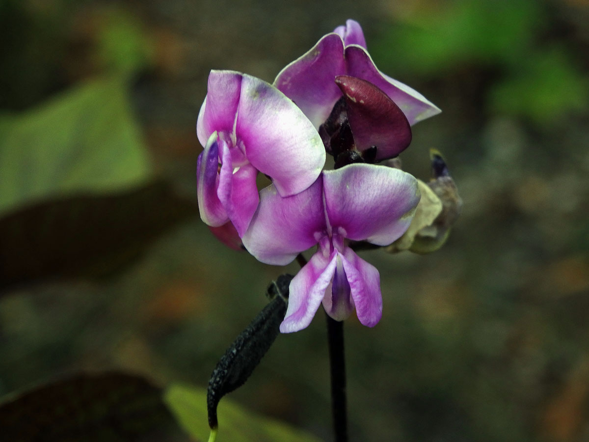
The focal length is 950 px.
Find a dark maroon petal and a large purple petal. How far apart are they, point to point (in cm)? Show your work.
Dark maroon petal: at (374, 118), depth ~ 11.1 cm
Large purple petal: at (278, 136), depth ~ 10.9 cm
Difference across the image ~ 1.1 cm
Depth difference = 11.1 - 10.9 = 0.2 cm
Total distance = sqrt(difference across the image**2 + depth difference**2) = sqrt(1.1**2 + 0.2**2) = 1.1 cm
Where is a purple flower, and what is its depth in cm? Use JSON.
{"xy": [330, 231], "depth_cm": 11.6}
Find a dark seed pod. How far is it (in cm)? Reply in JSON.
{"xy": [248, 347], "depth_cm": 10.9}
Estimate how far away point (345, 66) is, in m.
0.119
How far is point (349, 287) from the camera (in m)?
0.113
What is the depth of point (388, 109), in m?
0.111
